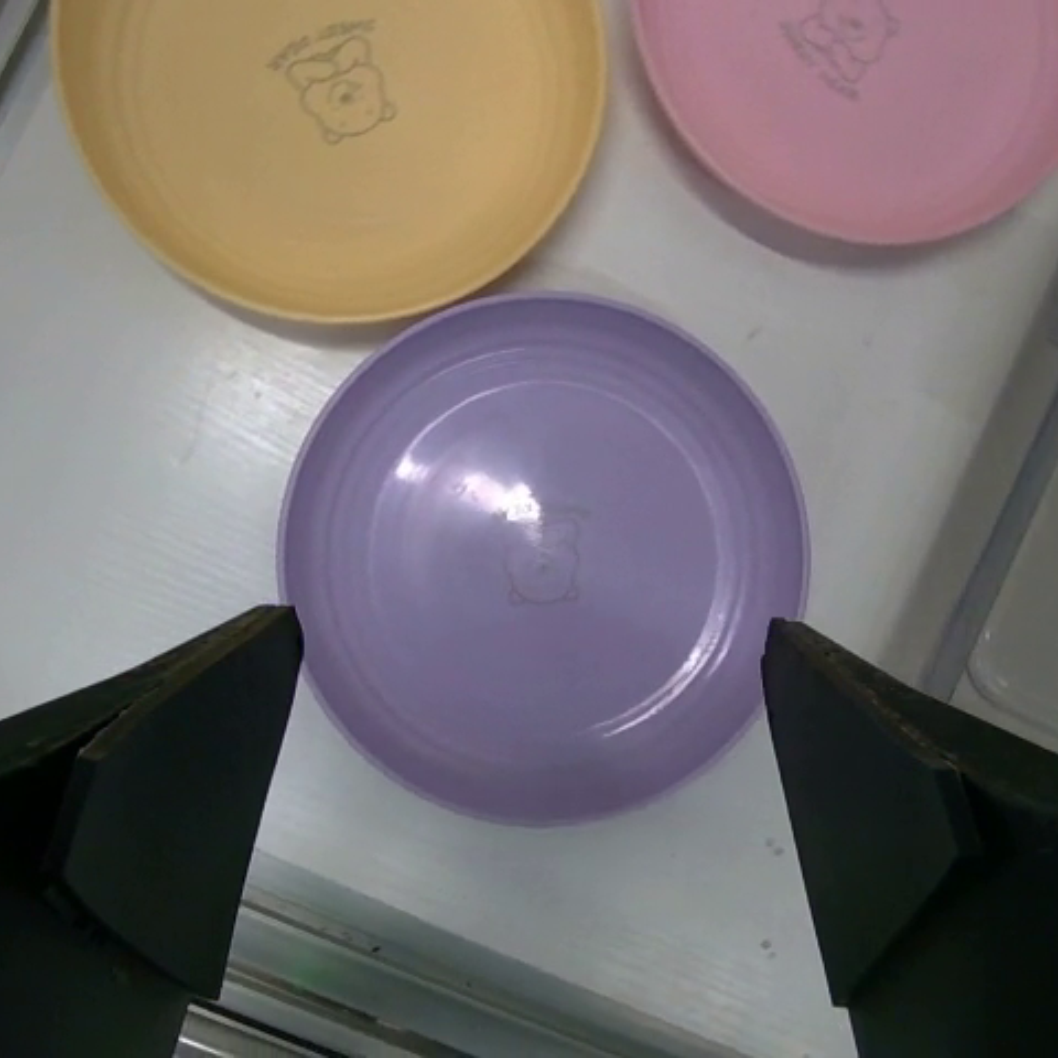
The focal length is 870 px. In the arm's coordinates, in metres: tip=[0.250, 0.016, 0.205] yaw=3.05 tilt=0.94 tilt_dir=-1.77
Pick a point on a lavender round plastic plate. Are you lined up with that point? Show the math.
Lavender round plastic plate: pixel (547, 538)
Spot straight below the gripper: (478, 602)
Error right in the image ≈ 0.027 m
Error up in the image ≈ 0.025 m
Image right, in the arm's axes = (cos(yaw), sin(yaw)) = (cos(3.05), sin(3.05)) = (-0.996, 0.091)
Image up, in the arm's axes = (-sin(yaw), cos(yaw)) = (-0.091, -0.996)
Move = error right × image right + error up × image up = 0.027 × (-0.996, 0.091) + 0.025 × (-0.091, -0.996) = (-0.029, -0.022) m
Goal = tip + move = (0.250, 0.016) + (-0.029, -0.022) = (0.221, -0.006) m
Distance to move = √((-0.029)² + (-0.022)²) = 0.036 m
Lined up (within 0.02 m)? 0.036 ≥ 0.02, so no
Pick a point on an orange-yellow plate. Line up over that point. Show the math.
Orange-yellow plate: pixel (327, 159)
Spot straight below the gripper: (478, 602)
Error right in the image ≈ -0.061 m
Error up in the image ≈ 0.171 m
Image right, in the arm's axes = (cos(yaw), sin(yaw)) = (cos(3.05), sin(3.05)) = (-0.996, 0.091)
Image up, in the arm's axes = (-sin(yaw), cos(yaw)) = (-0.091, -0.996)
Move = error right × image right + error up × image up = -0.061 × (-0.996, 0.091) + 0.171 × (-0.091, -0.996) = (0.045, -0.176) m
Goal = tip + move = (0.250, 0.016) + (0.045, -0.176) = (0.295, -0.160) m
Distance to move = √(0.045² + (-0.176)²) = 0.182 m
Lined up already (within 0.02 m)? 0.182 ≥ 0.02, so no
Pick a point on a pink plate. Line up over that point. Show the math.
Pink plate: pixel (891, 122)
Spot straight below the gripper: (478, 602)
Error right in the image ≈ 0.170 m
Error up in the image ≈ 0.202 m
Image right, in the arm's axes = (cos(yaw), sin(yaw)) = (cos(3.05), sin(3.05)) = (-0.996, 0.091)
Image up, in the arm's axes = (-sin(yaw), cos(yaw)) = (-0.091, -0.996)
Move = error right × image right + error up × image up = 0.170 × (-0.996, 0.091) + 0.202 × (-0.091, -0.996) = (-0.188, -0.186) m
Goal = tip + move = (0.250, 0.016) + (-0.188, -0.186) = (0.062, -0.170) m
Distance to move = √((-0.188)² + (-0.186)²) = 0.264 m
Lined up already (within 0.02 m)? 0.264 ≥ 0.02, so no
